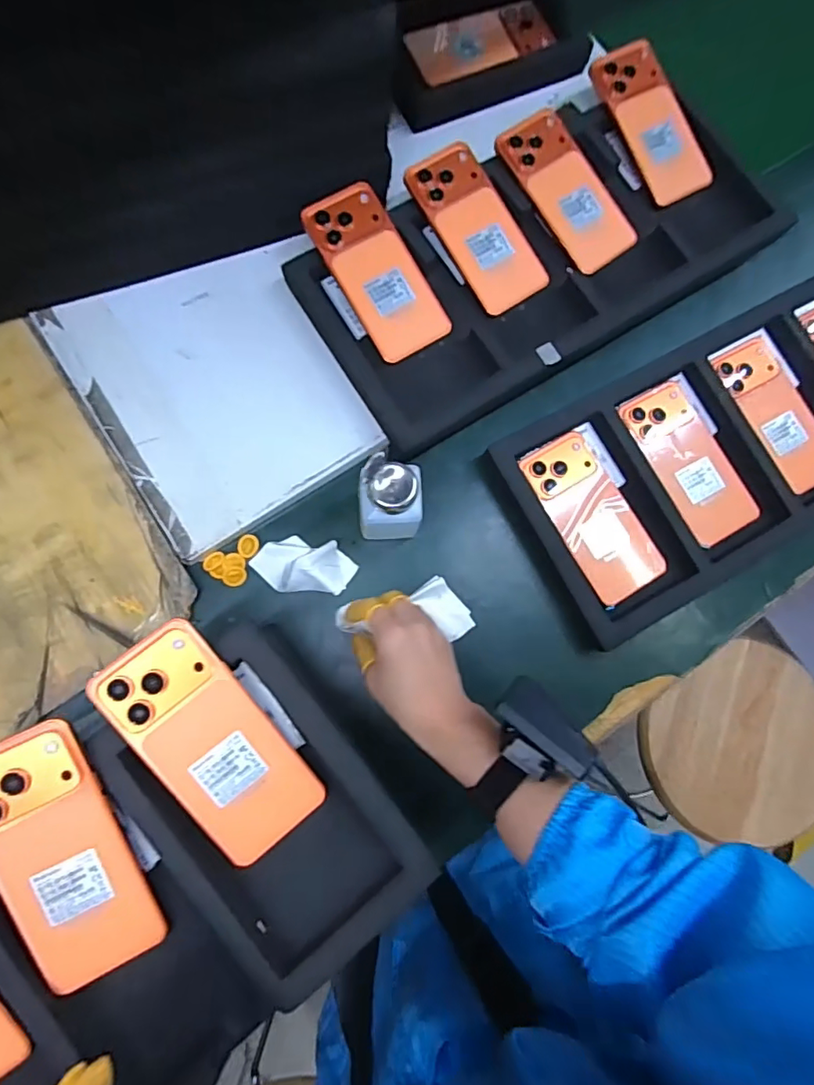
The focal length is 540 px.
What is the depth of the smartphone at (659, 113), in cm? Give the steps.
Opposite edges: (614, 50), (687, 197)
Physical size across the line of sight ≈ 17.0 cm
Apparent size = √((687 − 614)² + (197 − 50)²) = 164 px
Distance = focal length × physical size ÷ apparent size = 540 × 17.0 ÷ 164 = 56.0 cm
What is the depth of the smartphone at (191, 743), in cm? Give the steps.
Opposite edges: (127, 651), (288, 835)
Physical size across the line of sight ≈ 16.5 cm
Apparent size = √((288 − 127)² + (835 − 651)²) = 244 px
Distance = focal length × physical size ÷ apparent size = 540 × 16.5 ÷ 244 = 36.5 cm
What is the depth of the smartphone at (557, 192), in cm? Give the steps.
Opposite edges: (520, 122), (614, 260)
Physical size across the line of sight ≈ 17.3 cm
Apparent size = √((614 − 520)² + (260 − 122)²) = 167 px
Distance = focal length × physical size ÷ apparent size = 540 × 17.3 ÷ 167 = 55.9 cm
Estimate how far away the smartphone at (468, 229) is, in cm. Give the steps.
Opposite edges: (432, 156), (524, 302)
Physical size across the line of sight ≈ 16.9 cm
Apparent size = √((524 − 432)² + (302 − 156)²) = 173 px
Distance = focal length × physical size ÷ apparent size = 540 × 16.9 ÷ 173 = 52.8 cm
